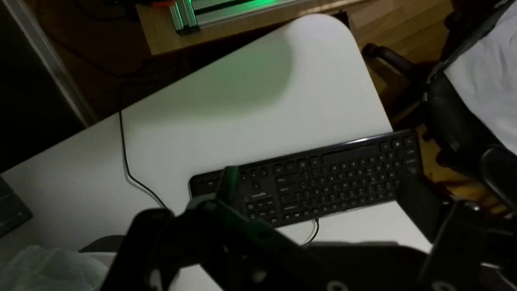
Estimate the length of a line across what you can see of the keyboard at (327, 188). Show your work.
Real size ≈ 13.2 cm
Opposite edges: (319, 148), (333, 213)
Size in pixels = √((333 − 319)² + (213 − 148)²) = 66 px
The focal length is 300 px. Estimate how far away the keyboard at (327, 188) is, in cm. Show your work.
Distance = focal length × real size ÷ size in pixels = 300 × 13.2 ÷ 66 = 60.0 cm
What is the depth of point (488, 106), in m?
0.86
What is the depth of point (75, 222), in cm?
57.0
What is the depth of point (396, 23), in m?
1.30
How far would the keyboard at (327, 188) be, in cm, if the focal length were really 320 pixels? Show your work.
Distance = focal length × real size ÷ size in pixels = 320 × 13.2 ÷ 66 = 64.0 cm
